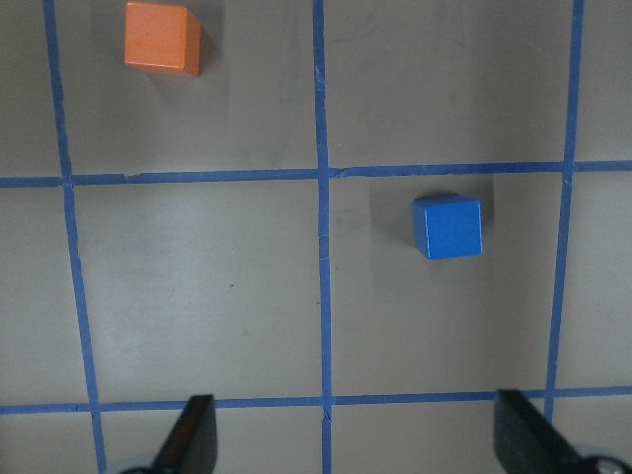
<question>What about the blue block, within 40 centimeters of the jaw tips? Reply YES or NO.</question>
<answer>YES</answer>
